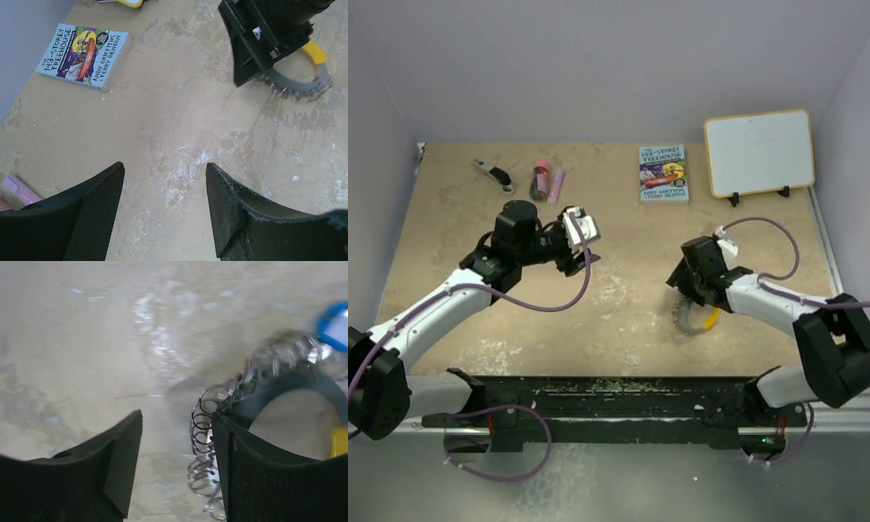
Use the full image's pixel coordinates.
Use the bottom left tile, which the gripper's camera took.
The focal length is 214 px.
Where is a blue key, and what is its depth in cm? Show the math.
Location: (334, 325)
Endpoints: (331, 305), (331, 346)
Apparent span = 346 − 305 = 41 px
Actual span ≈ 1.9 cm
Depth = focal length × actual span / apparent span = 214 × 1.9 / 41 = 9.9 cm
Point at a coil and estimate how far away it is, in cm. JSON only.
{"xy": [206, 443], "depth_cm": 15.8}
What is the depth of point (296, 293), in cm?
10.5
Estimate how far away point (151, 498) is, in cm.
20.8
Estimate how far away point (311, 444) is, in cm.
12.8
